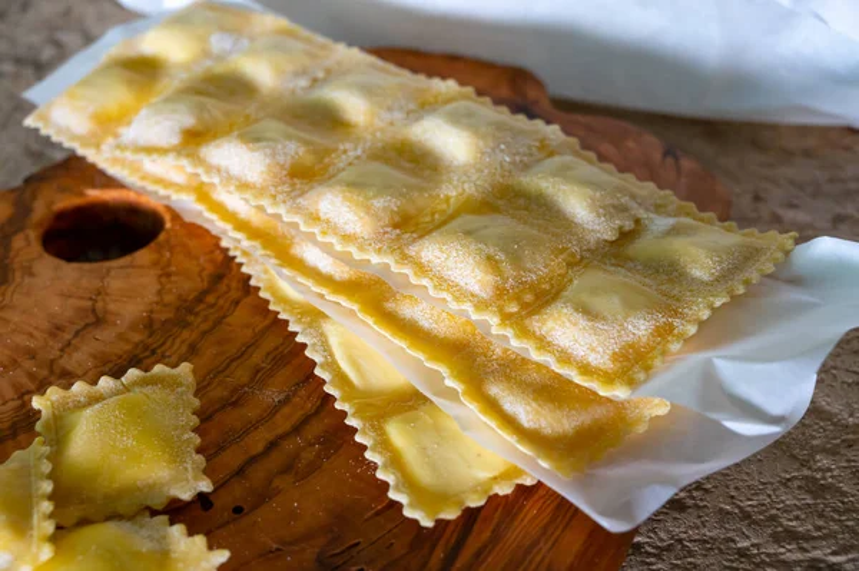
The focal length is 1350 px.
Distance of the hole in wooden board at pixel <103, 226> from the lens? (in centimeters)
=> Roughly 47.4 cm.
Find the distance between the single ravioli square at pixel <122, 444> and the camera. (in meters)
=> 0.358 m.
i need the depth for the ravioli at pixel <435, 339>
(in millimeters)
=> Its depth is about 383 mm.
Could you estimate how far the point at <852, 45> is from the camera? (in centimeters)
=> It's 50.5 cm away.
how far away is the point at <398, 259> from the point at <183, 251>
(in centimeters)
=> Roughly 8.5 cm.
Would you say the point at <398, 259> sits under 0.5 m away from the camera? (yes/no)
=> Yes.
